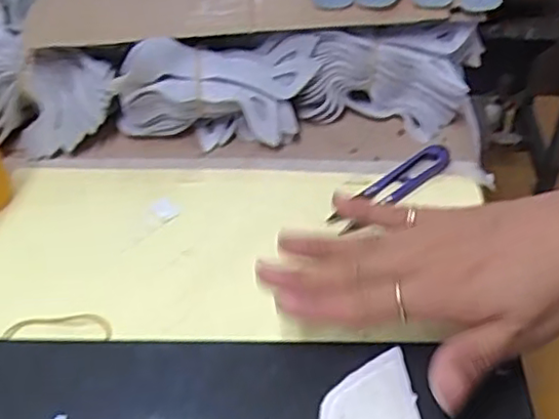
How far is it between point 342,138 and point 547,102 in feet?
3.304

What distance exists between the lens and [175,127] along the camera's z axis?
1.540ft

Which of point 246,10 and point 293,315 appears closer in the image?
point 293,315

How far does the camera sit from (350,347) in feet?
1.064

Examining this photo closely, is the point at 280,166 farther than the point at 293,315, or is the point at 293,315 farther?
the point at 280,166

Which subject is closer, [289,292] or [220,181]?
[289,292]

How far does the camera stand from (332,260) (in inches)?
13.05

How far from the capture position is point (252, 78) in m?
0.456

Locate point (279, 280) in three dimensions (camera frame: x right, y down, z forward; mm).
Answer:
(0, 35, 329)

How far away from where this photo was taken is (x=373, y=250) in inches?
13.04

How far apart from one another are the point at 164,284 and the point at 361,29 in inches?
8.84

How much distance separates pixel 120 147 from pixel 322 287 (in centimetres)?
21.4

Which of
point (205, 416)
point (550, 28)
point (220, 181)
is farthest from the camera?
point (550, 28)

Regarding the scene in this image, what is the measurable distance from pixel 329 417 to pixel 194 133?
0.803ft

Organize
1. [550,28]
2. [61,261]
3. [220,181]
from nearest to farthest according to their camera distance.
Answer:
[61,261], [220,181], [550,28]

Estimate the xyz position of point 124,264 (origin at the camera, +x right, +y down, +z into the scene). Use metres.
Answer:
(-0.092, 0.033, 0.394)

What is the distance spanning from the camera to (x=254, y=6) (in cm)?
47.2

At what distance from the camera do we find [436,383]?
269 millimetres

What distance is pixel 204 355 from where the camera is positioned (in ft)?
1.061

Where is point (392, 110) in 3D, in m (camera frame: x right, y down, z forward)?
(0.083, -0.073, 0.484)

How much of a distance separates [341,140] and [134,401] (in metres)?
0.242

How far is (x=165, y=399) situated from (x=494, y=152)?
1.230m

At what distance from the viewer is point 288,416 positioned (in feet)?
0.983
